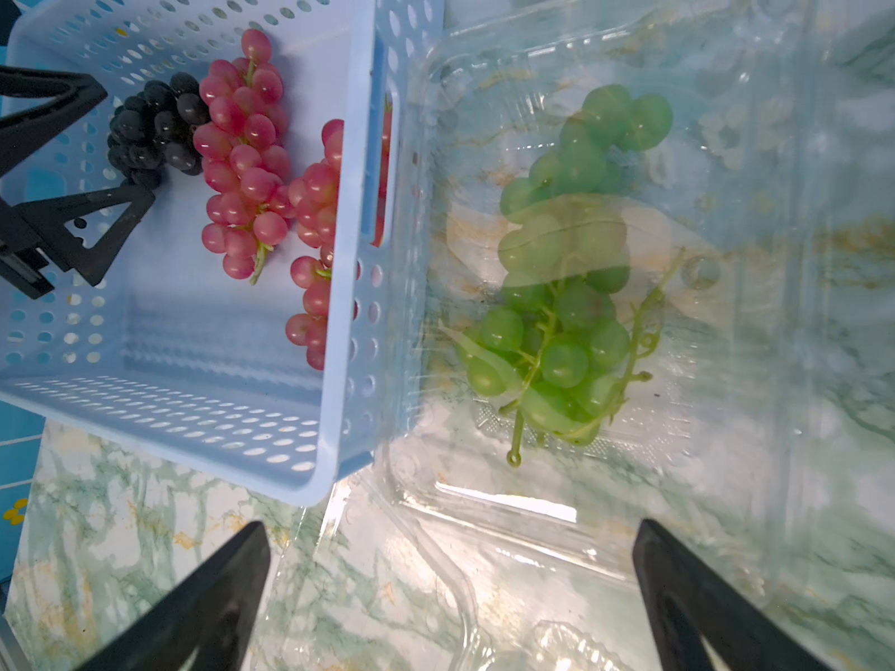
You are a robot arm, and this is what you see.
Q1. Swinging the camera to the right, is the pale blue perforated plastic basket at [157, 357] lost from view later or earlier than the middle of the current shot?
A1. earlier

Q2. Which way should the container at [691, 457] slide to get closer to the centre of the photo, left or right?
A2. left

